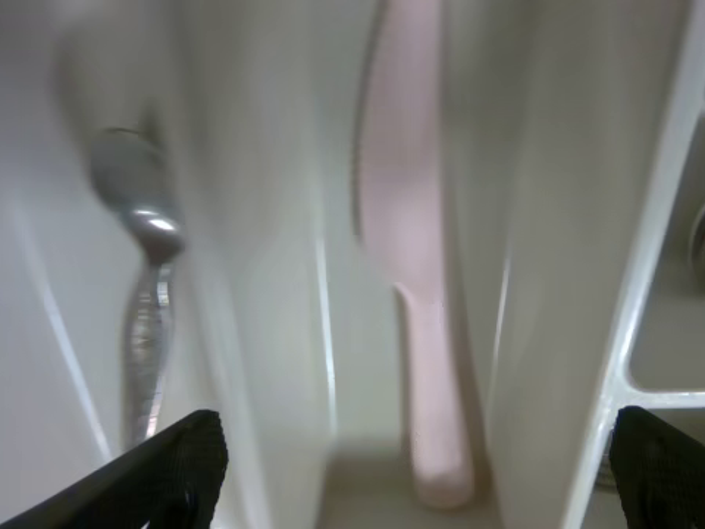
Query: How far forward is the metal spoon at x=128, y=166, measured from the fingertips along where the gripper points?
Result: 4.9 cm
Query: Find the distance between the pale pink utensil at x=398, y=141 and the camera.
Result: 12.1 cm
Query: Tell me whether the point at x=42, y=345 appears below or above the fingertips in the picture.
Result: above
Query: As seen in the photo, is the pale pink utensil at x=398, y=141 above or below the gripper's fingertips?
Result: above
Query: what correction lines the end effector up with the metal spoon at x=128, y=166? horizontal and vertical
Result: left: 7.4 cm / up: 4.2 cm
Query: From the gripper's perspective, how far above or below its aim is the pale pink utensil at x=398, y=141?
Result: up: 4.7 cm
